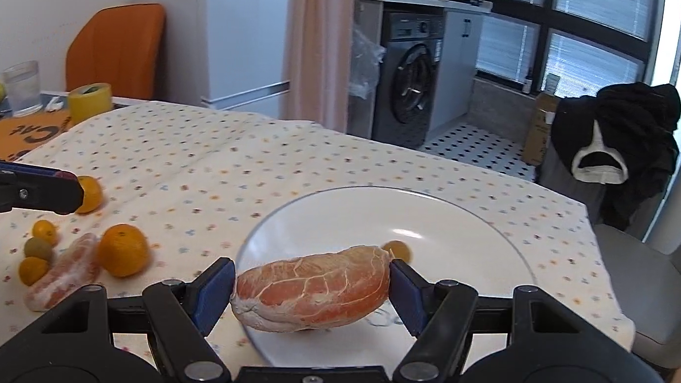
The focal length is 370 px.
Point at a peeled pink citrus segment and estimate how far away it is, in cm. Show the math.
Pixel: (312, 291)
Opposite edges: (232, 307), (389, 278)
Size in the image = √((389 − 232)² + (307 − 278)²) = 160 px
True size ≈ 5.8 cm
Depth = focal length × true size / size in the image = 370 × 5.8 / 160 = 13.4 cm
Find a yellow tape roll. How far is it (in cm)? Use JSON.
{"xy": [90, 102], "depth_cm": 51.0}
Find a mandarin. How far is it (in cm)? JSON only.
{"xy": [123, 250], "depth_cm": 24.5}
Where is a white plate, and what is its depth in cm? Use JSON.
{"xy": [450, 227], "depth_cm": 28.9}
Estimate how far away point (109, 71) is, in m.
1.090
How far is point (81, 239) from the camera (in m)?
0.260
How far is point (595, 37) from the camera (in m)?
1.787
